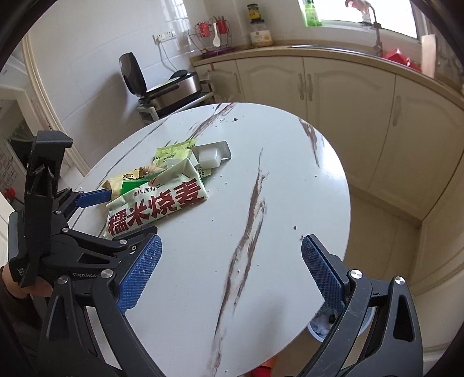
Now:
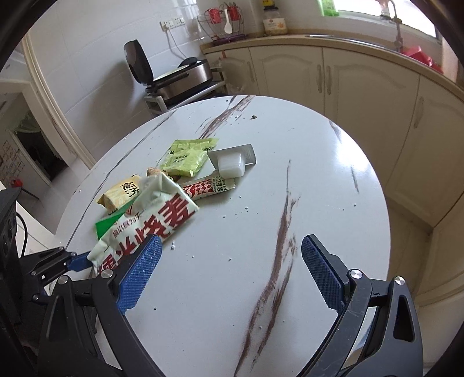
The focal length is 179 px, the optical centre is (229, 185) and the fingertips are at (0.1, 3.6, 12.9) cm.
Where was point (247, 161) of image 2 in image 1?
[223, 155]
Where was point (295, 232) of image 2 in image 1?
[264, 197]
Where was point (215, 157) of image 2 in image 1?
[197, 151]
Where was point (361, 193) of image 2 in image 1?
[324, 176]
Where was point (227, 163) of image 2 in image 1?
[206, 155]
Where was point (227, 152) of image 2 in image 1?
[207, 147]
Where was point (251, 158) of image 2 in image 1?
[226, 153]
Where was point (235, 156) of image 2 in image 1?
[212, 150]
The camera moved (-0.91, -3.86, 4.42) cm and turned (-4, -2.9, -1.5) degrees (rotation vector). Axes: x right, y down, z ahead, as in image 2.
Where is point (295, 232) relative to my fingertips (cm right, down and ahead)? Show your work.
Match in image 1: (264, 197)
Lens distortion: too large to triangulate
Depth ≈ 13.9 cm
Right of the camera ≈ 5.5 cm
Down from the camera ≈ 3.9 cm
Offset = (right, down, depth) − fingertips = (5.5, 3.9, 13.9) − (0.1, 3.6, 12.9) = (5.4, 0.3, 1.0) cm
If I closed now, would that point be between the fingertips? no
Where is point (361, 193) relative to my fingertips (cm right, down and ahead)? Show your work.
Match in image 1: (324, 176)
Lens distortion: too large to triangulate
Depth ≈ 14.1 cm
Right of the camera ≈ 13.0 cm
Down from the camera ≈ 0.8 cm
Offset = (right, down, depth) − fingertips = (13.0, 0.8, 14.1) − (0.1, 3.6, 12.9) = (12.9, -2.8, 1.2) cm
If I closed now, would that point be between the fingertips? no
